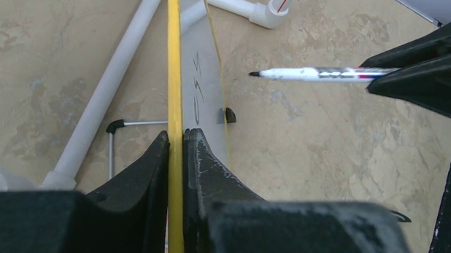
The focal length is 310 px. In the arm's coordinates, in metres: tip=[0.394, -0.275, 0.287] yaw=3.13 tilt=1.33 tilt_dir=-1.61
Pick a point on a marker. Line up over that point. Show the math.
Marker: pixel (333, 74)
Going straight down, the gripper lands at: (182, 134)
Gap right in the image ~ 0.097 m
Gap up in the image ~ 0.052 m
Image right, in the arm's axes = (cos(yaw), sin(yaw)) = (cos(3.13), sin(3.13)) = (-1.000, 0.012)
Image up, in the arm's axes = (-sin(yaw), cos(yaw)) = (-0.012, -1.000)
Move = gap right * image right + gap up * image up = 0.097 * (-1.000, 0.012) + 0.052 * (-0.012, -1.000) = (-0.098, -0.051) m
Target = tip + move = (0.394, -0.275) + (-0.098, -0.051) = (0.296, -0.326) m
Length of the move = sqrt((-0.098)**2 + (-0.051)**2) = 0.110 m
Lined up already (within 0.02 m)? 0.110 >= 0.02, so no
